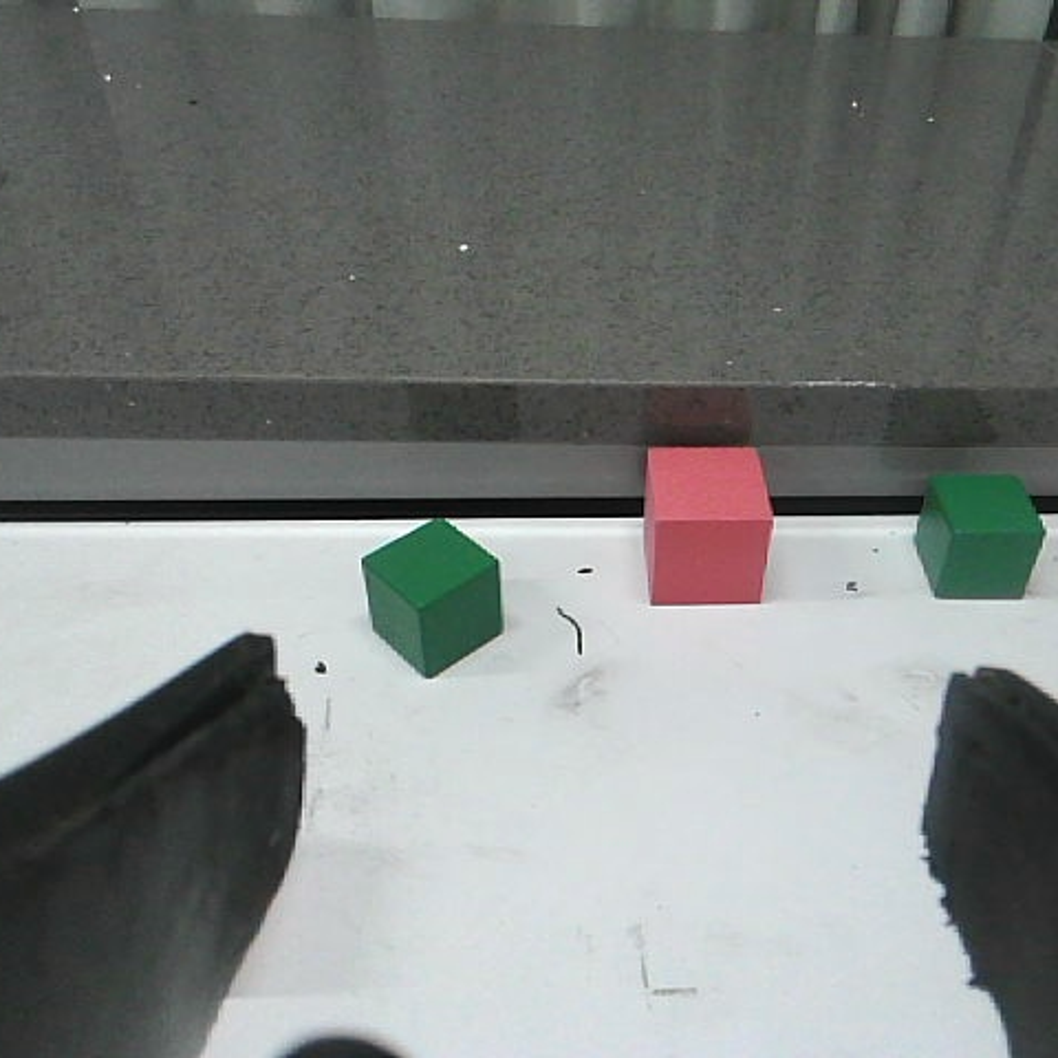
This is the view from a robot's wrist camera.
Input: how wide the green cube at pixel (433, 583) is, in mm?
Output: about 70 millimeters
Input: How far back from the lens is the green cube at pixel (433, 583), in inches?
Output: about 20.1 inches
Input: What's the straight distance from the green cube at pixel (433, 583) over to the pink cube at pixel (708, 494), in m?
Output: about 0.145 meters
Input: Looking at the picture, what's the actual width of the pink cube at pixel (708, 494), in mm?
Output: about 65 millimeters
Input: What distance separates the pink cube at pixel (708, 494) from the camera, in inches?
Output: about 21.7 inches
